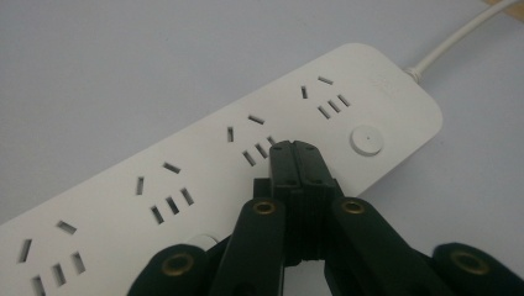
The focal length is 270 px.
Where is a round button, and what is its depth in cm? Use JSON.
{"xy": [366, 141], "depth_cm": 11.7}
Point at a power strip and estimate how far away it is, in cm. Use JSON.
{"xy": [346, 105], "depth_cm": 12.8}
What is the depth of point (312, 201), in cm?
7.5
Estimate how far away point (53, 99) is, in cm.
15.7
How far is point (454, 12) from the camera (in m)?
0.21
